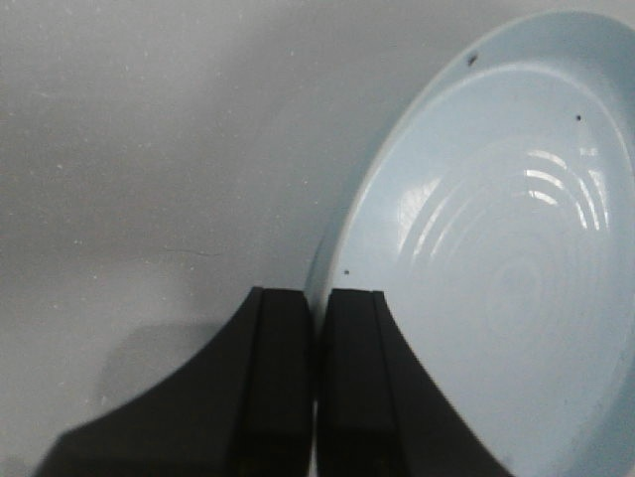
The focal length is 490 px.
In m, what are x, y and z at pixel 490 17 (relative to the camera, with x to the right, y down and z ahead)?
(0.064, -0.073, 0.181)

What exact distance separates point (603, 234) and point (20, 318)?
0.204 meters

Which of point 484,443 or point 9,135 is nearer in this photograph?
point 9,135

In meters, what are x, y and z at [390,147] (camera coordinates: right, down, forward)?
(0.021, -0.020, 0.140)

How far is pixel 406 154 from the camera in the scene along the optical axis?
0.143 meters

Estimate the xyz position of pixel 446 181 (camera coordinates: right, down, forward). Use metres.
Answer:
(0.040, -0.011, 0.153)

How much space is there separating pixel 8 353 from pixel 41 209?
43mm

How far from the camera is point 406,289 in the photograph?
5.94 inches

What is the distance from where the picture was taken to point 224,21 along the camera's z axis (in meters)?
0.148

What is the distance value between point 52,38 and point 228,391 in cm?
11.1

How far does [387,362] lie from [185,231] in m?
0.087

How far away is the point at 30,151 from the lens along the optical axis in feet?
0.442

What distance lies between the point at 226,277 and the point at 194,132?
0.157 feet

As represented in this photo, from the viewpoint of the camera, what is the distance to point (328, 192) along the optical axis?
0.166 metres

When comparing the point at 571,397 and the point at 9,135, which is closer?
the point at 9,135

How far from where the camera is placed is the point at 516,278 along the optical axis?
173 mm

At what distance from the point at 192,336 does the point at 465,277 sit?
9.2 cm

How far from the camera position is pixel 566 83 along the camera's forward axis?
0.165 metres

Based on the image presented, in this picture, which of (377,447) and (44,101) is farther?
(44,101)

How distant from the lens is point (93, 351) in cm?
14.9

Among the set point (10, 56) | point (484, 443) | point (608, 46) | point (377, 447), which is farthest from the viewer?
point (484, 443)

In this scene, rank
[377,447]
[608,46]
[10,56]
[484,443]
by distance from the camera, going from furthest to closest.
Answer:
[484,443] > [608,46] > [10,56] > [377,447]

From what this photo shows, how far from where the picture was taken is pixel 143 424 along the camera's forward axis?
6.7 centimetres
